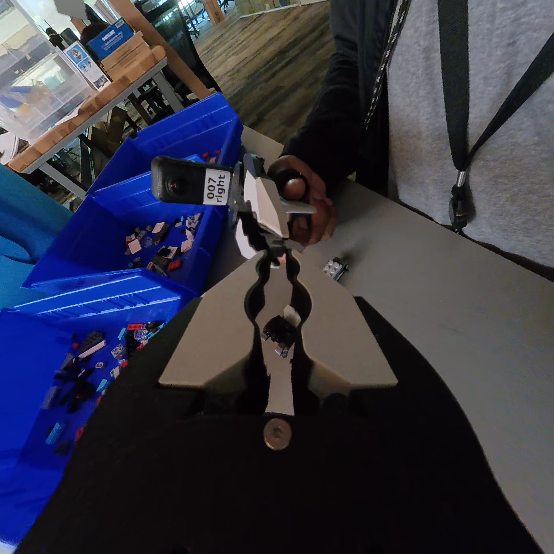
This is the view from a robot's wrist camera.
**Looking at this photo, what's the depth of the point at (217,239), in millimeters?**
Somewhere near 380 millimeters.

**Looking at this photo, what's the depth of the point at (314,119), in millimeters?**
Somewhere near 310 millimeters.

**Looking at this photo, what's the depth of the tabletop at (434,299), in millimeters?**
Somewhere near 226 millimeters.

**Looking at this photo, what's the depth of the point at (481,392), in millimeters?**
Somewhere near 181 millimeters.

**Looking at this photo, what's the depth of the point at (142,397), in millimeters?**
Somewhere near 61 millimeters.

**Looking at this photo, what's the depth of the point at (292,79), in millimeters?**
Somewhere near 2527 millimeters.

